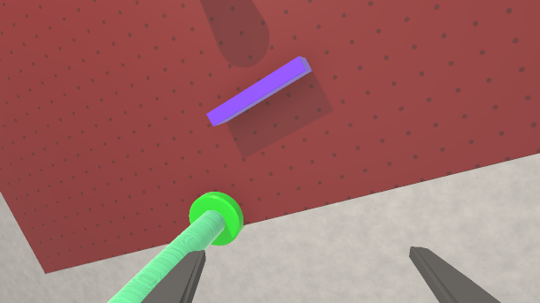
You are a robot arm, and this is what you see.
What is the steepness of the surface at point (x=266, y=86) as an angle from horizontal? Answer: About 1 degree
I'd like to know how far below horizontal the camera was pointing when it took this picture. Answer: About 69 degrees
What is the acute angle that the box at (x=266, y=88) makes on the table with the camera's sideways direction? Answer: About 30 degrees
